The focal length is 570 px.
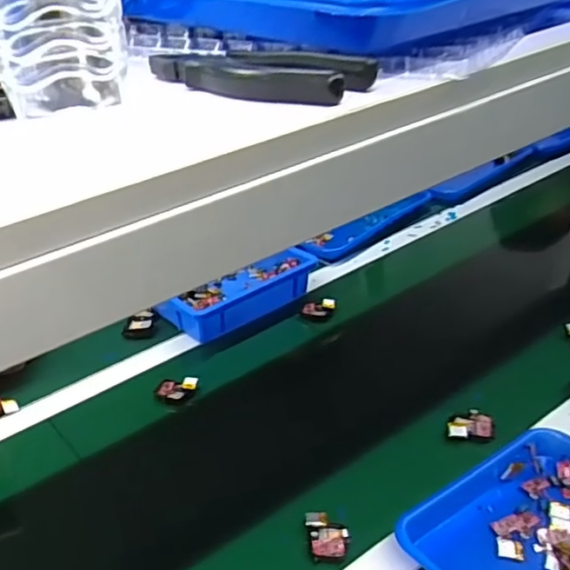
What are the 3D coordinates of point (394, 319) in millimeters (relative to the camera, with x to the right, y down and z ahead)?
(171, 65, 1003)

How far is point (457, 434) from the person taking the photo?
674 mm

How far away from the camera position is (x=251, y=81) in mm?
347

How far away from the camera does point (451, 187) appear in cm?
128.7

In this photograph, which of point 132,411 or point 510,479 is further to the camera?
point 132,411

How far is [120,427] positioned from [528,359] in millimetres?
534

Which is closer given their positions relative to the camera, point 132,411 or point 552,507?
point 552,507

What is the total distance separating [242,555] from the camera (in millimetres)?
535

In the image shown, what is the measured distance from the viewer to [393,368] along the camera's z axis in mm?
1002

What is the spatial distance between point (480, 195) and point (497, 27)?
3.010 ft

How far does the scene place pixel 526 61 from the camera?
0.393 m

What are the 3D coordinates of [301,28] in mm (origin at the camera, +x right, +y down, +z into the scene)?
(5, -171, 439)

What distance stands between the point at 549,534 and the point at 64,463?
1.677 feet

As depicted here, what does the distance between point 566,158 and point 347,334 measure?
2.746ft

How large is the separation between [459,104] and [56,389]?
0.611m

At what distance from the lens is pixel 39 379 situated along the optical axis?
758 mm

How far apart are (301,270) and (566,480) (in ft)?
1.520

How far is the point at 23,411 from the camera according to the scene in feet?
2.296

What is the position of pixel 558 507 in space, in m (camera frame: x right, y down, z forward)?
(0.264, 0.224, 0.594)

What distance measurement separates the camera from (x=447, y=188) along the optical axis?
1293 millimetres
